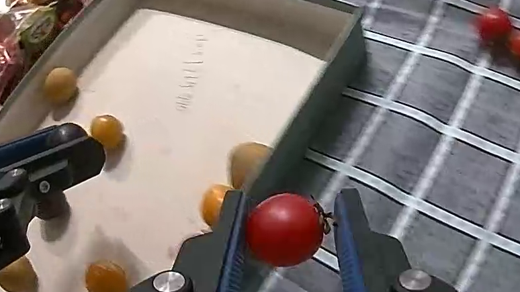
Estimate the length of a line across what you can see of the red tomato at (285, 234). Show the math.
Actual size: about 2.1 cm
Endpoints: (285, 193), (285, 266)
Apparent size = 266 - 193 = 73 px
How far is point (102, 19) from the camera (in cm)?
30.7
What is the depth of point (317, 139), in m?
0.217
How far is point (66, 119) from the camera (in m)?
0.273
